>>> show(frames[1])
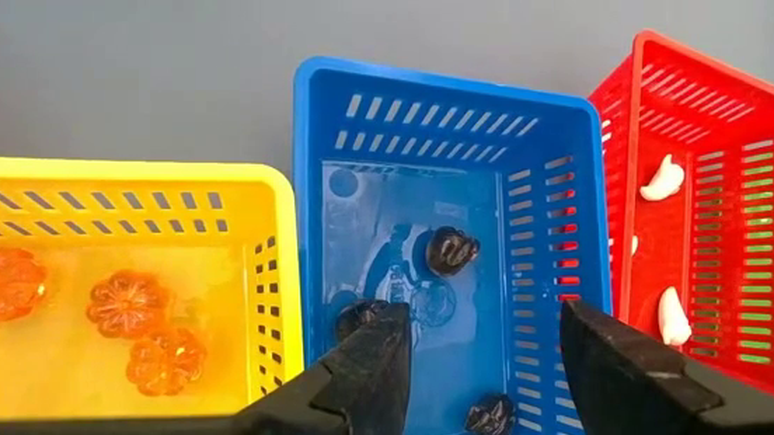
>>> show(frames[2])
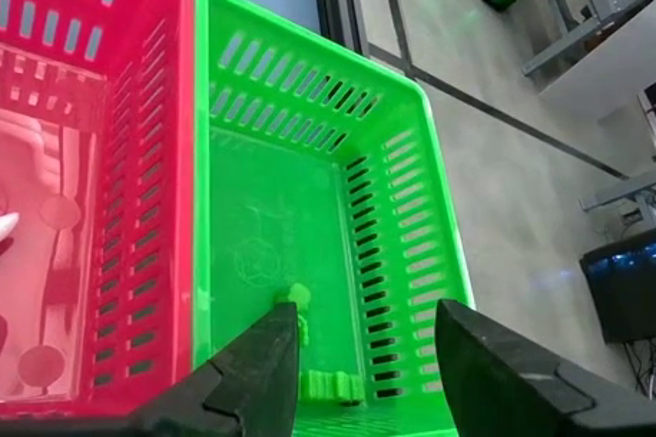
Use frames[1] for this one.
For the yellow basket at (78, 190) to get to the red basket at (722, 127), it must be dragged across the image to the right.
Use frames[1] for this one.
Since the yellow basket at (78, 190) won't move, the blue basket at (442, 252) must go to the left in the image to meet it.
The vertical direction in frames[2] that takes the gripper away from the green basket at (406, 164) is down.
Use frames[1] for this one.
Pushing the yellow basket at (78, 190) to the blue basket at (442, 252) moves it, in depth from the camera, farther
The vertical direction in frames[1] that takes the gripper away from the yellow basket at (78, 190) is down.
